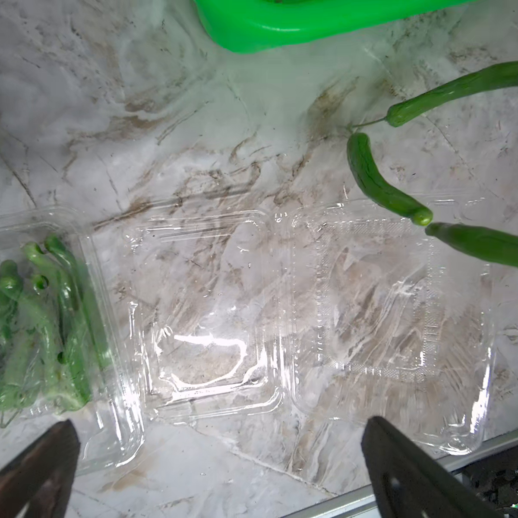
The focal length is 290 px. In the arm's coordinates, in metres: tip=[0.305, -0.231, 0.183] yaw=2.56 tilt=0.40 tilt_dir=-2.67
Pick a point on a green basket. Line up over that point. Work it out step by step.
Green basket: pixel (247, 26)
Spot straight below the gripper: (183, 302)
Offset right in the image ≈ 0.030 m
Offset up in the image ≈ 0.161 m
Image right, in the arm's axes = (cos(yaw), sin(yaw)) = (cos(2.56), sin(2.56)) = (-0.836, 0.549)
Image up, in the arm's axes = (-sin(yaw), cos(yaw)) = (-0.549, -0.836)
Move = offset right · image right + offset up · image up = 0.030 · (-0.836, 0.549) + 0.161 · (-0.549, -0.836) = (-0.113, -0.118) m
Target = tip + move = (0.305, -0.231) + (-0.113, -0.118) = (0.192, -0.349) m
Length of the move = √((-0.113)² + (-0.118)²) = 0.163 m
Lined up already (within 0.02 m)? 0.163 ≥ 0.02, so no
